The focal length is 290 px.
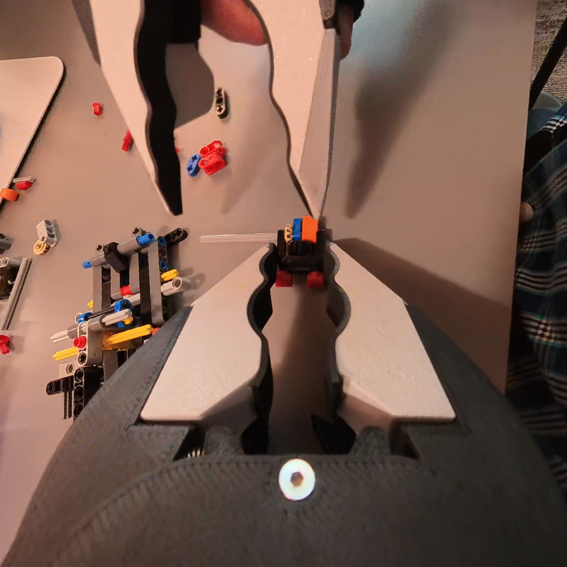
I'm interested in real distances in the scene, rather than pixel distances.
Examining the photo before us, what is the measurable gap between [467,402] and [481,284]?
8.1cm

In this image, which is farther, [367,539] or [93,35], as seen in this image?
[93,35]

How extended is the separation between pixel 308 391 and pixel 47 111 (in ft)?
1.145

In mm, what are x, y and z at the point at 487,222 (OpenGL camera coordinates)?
(95, 28, -128)

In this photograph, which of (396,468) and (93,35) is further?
(93,35)

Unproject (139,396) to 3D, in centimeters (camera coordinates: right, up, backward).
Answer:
(-3.3, -2.6, -6.9)

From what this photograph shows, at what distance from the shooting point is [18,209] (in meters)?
0.263

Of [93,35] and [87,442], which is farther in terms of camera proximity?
[93,35]

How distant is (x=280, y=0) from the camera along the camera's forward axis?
89 mm

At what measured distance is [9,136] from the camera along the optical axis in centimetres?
29.1

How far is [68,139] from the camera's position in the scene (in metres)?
0.261

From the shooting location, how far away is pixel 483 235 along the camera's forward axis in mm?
127

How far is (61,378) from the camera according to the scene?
17.5 cm

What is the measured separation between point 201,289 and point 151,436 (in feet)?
0.395

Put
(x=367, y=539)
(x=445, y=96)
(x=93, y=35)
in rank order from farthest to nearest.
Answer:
1. (x=445, y=96)
2. (x=93, y=35)
3. (x=367, y=539)

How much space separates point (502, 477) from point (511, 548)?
13 millimetres

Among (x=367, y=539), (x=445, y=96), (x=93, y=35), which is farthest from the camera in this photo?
(x=445, y=96)

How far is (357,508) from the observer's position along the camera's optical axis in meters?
0.046

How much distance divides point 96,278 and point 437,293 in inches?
8.00

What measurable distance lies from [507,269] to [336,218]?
0.082 meters

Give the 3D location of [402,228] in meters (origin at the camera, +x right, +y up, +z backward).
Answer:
(0.061, 0.028, -0.142)

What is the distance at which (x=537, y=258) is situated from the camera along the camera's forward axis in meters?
0.118

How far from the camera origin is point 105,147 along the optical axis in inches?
9.48
